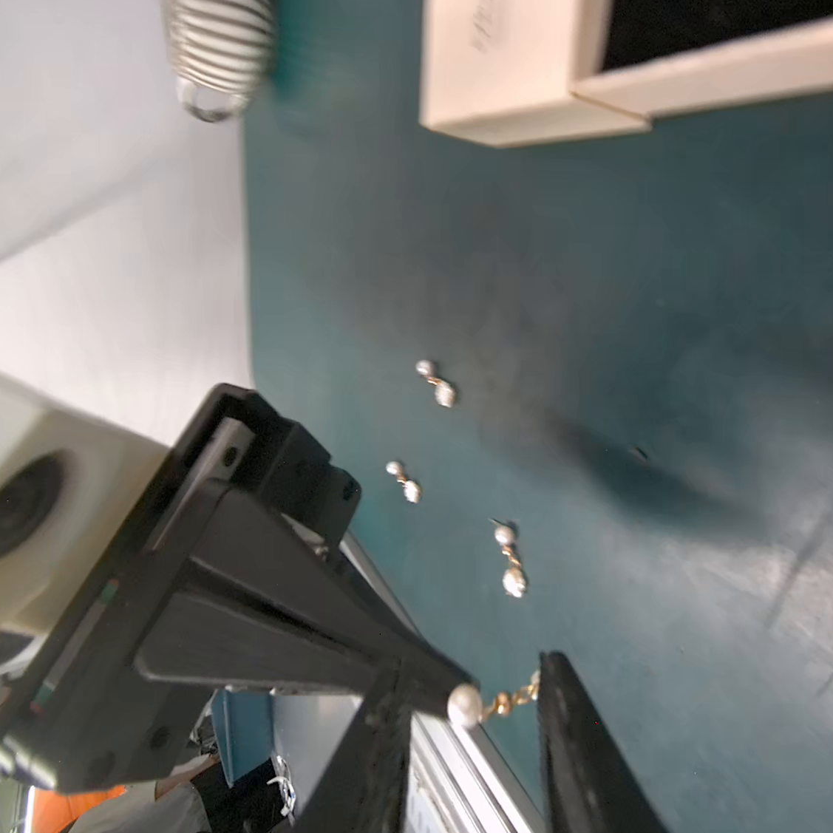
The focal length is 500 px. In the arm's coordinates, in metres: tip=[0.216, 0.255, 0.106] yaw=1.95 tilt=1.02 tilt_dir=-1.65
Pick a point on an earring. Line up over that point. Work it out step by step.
Earring: pixel (427, 364)
Going straight down, the gripper lands at: (730, 572)
Gap right in the picture ≈ -0.167 m
Gap up in the picture ≈ 0.057 m
Picture right, in the arm's axes = (cos(yaw), sin(yaw)) = (cos(1.95), sin(1.95)) = (-0.370, 0.929)
Picture up, in the arm's axes = (-sin(yaw), cos(yaw)) = (-0.929, -0.370)
Move = gap right × picture right + gap up × picture up = -0.167 × (-0.370, 0.929) + 0.057 × (-0.929, -0.370) = (0.009, -0.176) m
New position = tip + move = (0.216, 0.255) + (0.009, -0.176) = (0.225, 0.079) m
Length of the move = √(0.009² + (-0.176)²) = 0.176 m
Lined up already (within 0.02 m)? 0.176 ≥ 0.02, so no
